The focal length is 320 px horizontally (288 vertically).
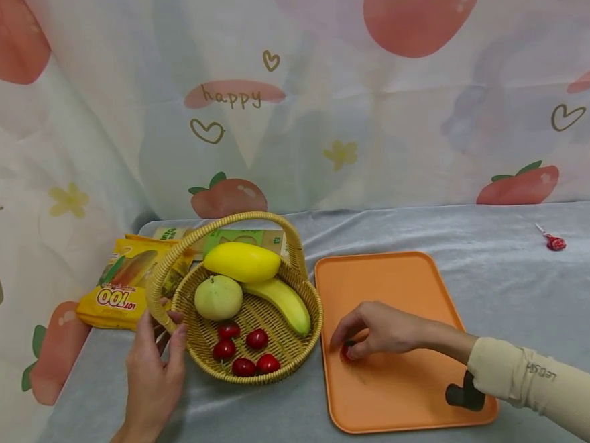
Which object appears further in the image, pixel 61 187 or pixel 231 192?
pixel 231 192

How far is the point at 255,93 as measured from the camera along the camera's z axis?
50.6 centimetres

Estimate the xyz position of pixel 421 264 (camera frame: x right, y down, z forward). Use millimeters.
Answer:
(226, 85, 571)

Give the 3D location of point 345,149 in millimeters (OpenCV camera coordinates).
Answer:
(90, -142, 580)

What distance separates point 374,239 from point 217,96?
397mm

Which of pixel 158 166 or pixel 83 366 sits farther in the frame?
pixel 158 166

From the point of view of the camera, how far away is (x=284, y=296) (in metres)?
0.514

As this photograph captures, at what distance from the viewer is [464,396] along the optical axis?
349 millimetres

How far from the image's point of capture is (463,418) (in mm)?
402

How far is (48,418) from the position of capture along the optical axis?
17.25 inches

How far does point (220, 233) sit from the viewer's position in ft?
2.122

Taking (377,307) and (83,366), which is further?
(83,366)

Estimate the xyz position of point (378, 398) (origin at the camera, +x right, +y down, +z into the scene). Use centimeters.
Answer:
(11.2, 26.3, 42.3)

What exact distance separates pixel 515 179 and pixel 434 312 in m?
0.361

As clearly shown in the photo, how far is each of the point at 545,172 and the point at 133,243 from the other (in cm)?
79.4

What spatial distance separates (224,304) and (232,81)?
14.63 inches

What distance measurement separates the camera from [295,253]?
1.534ft

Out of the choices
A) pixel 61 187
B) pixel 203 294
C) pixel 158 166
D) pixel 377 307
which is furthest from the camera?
pixel 158 166

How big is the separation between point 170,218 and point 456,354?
1.994 ft

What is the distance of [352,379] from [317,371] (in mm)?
49

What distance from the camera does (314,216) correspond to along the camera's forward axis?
701 millimetres

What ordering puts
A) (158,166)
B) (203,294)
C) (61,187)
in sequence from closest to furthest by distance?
(203,294) → (61,187) → (158,166)

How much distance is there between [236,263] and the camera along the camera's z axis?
0.503 meters
